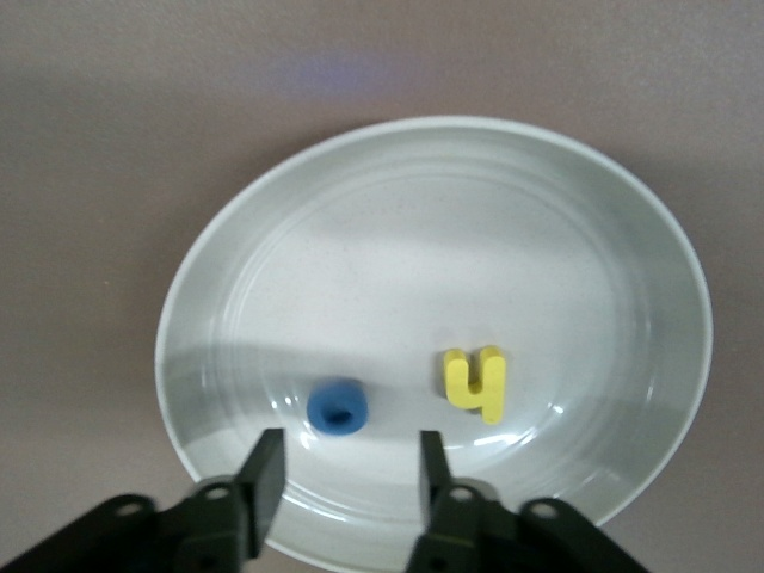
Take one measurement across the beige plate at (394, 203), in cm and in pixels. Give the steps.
Actual size ≈ 19.0 cm
Opposite edges: (158, 402), (702, 274)
Apparent size = √((702 - 158)² + (402 - 274)²) = 559 px
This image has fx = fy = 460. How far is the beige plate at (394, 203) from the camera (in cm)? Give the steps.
Depth = focal length · actual size / apparent size = 460 · 19.0 / 559 = 15.6 cm
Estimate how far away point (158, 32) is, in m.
0.140
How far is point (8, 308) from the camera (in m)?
0.177
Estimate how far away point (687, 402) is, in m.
0.173
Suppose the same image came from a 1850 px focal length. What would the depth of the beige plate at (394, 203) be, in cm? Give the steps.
Depth = focal length · actual size / apparent size = 1850 · 19.0 / 559 = 62.9 cm
